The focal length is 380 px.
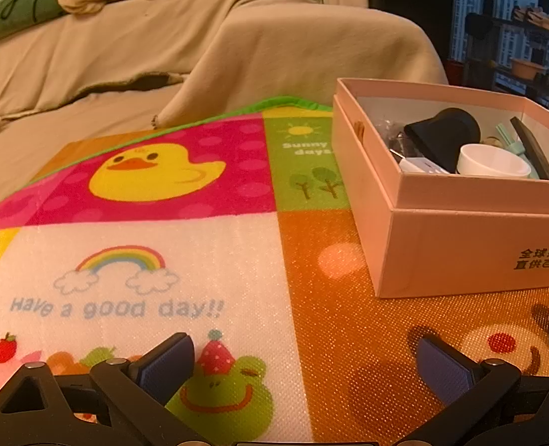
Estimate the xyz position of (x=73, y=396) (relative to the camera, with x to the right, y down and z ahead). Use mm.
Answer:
(-54, 44, 80)

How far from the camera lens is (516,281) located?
0.170 meters

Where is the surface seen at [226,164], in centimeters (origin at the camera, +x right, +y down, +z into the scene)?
(-4.2, -5.1, 32.0)

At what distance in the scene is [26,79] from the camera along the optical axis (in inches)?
34.93

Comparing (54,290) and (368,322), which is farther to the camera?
(54,290)

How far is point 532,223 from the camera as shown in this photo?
15.0 cm

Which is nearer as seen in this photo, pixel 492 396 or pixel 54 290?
pixel 492 396

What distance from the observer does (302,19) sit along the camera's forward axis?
395 mm

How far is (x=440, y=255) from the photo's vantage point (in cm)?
16.1

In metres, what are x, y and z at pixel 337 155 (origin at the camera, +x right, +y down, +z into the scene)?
(0.051, -0.057, 0.305)

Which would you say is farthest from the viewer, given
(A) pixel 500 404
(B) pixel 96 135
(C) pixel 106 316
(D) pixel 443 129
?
(B) pixel 96 135

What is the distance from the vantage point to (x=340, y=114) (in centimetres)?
28.5

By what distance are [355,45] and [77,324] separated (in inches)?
16.04

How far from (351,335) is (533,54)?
277.9 centimetres

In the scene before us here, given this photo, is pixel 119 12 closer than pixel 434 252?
No

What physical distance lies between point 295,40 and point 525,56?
8.389 feet

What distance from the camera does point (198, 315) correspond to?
0.575ft

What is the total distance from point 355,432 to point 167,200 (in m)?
0.207

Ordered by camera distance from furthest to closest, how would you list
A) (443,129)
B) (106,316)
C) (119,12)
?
(119,12)
(443,129)
(106,316)

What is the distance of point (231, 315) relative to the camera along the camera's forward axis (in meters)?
0.175

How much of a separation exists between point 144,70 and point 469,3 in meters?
3.045

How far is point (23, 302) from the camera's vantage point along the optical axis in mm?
179

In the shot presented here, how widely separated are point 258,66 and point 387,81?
174 millimetres
